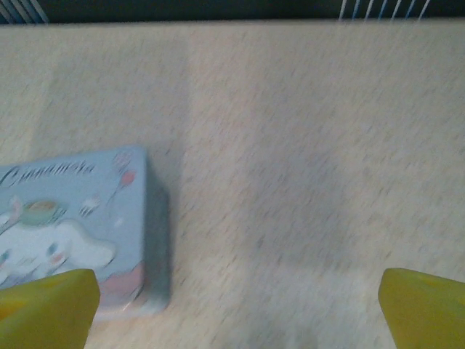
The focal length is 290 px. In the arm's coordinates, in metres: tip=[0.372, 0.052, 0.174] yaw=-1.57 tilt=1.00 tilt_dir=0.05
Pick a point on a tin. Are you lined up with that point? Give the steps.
Tin: at (69, 225)
Where the gripper would land if it went straight down: (255, 321)
Offset right in the image ≈ -0.132 m
Offset up in the image ≈ 0.059 m
Image right, in the arm's axes = (cos(yaw), sin(yaw)) = (cos(-1.57), sin(-1.57)) = (0.001, -1.000)
Image up, in the arm's axes = (-sin(yaw), cos(yaw)) = (1.000, 0.001)
Move = offset right × image right + offset up × image up = -0.132 × (0.001, -1.000) + 0.059 × (1.000, 0.001) = (0.059, 0.132) m
Goal = tip + move = (0.372, 0.052) + (0.059, 0.132) = (0.431, 0.184) m
Distance to move = √(0.059² + 0.132²) = 0.145 m
Lined up (within 0.02 m)? 0.145 ≥ 0.02, so no
